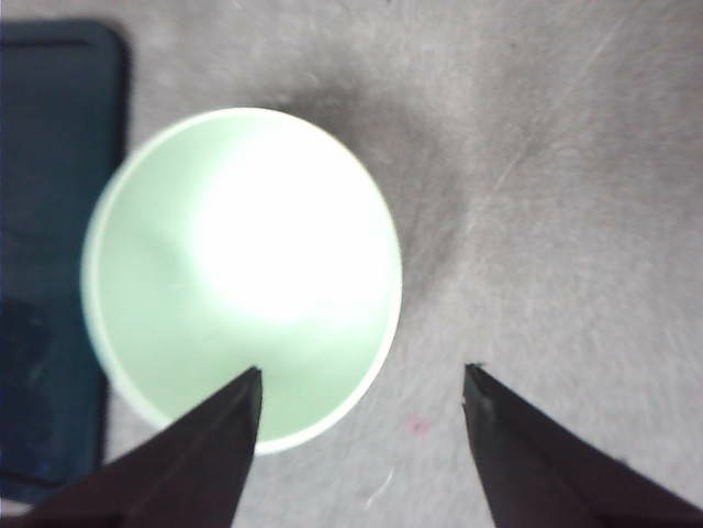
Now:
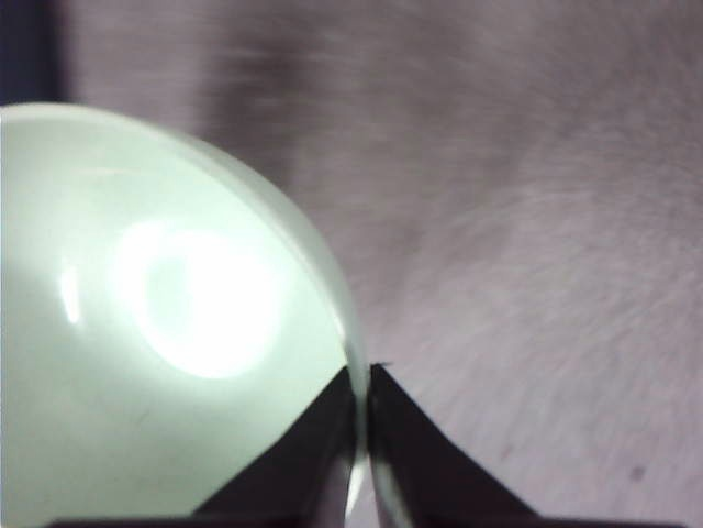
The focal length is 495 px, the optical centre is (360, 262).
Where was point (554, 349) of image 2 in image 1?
[534, 337]
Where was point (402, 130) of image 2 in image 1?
[394, 152]
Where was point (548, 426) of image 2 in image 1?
hidden
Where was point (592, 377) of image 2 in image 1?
[571, 363]
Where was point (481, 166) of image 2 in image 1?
[460, 179]
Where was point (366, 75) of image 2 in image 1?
[364, 111]
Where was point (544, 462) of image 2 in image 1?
hidden
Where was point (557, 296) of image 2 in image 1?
[533, 288]
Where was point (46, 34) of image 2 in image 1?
[103, 86]
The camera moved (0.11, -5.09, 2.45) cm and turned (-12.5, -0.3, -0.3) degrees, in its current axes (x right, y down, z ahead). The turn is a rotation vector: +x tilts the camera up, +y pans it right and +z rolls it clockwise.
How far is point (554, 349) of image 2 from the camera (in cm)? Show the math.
Same point in image 1: (534, 337)
Lens distortion: small
Corrected for the turn = (534, 337) rotated by (12.5, 0.3, 0.3) degrees = (535, 229)
Disparity in y = 229 − 349 = -120 px
Pixels from centre = 229 − 262 = -33 px
Depth = (focal length × move down − pixels from centre × move ahead) ÷ disparity = (495 × (-5.09) − (-33) × 2.45) ÷ (-120) = (-2519.55 − (-80.85)) ÷ (-120) = -2438.7 ÷ (-120) = 20.3 cm
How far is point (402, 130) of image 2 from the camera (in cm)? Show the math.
Same point in image 1: (394, 152)
Lens distortion: small
Corrected for the turn = (394, 152) rotated by (12.5, 0.3, 0.3) degrees = (400, 31)
Disparity in y = 31 − 130 = -99 px
Pixels from centre = 31 − 262 = -231 px
Depth = (focal length × move down − pixels from centre × move ahead) ÷ disparity = (495 × (-5.09) − (-231) × 2.45) ÷ (-99) = (-2519.55 − (-565.95)) ÷ (-99) = -1953.6 ÷ (-99) = 19.7 cm
